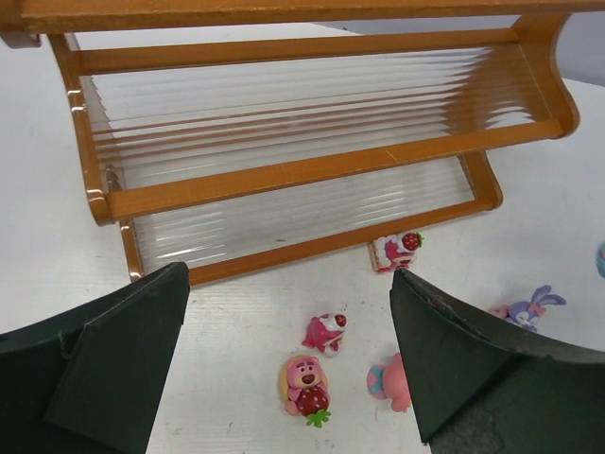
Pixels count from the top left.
Should you shift left or right to be lined up with the pink figurine at <326, 328>? Format: JSON
=> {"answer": "right"}
What is the projected distance from the fingertips to the pink figurine at <326, 328> along the approach direction, in inches? Format: JSON
=> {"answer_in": 3.3}
